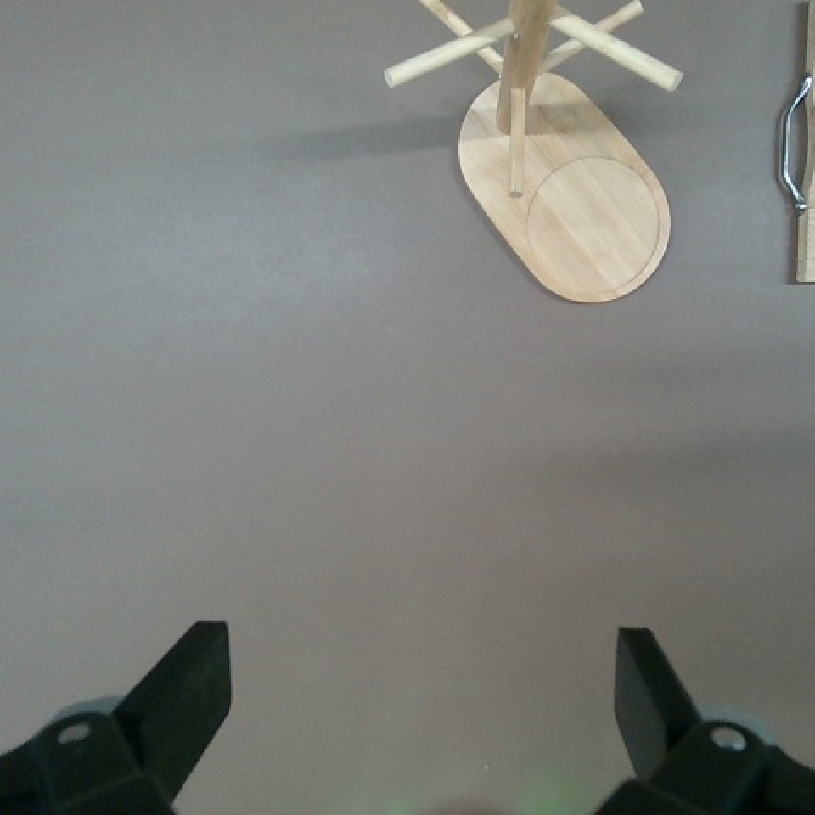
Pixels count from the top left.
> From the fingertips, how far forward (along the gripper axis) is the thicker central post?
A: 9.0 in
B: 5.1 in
A
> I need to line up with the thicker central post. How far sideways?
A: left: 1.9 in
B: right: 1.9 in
B
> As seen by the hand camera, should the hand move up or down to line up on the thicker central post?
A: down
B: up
B
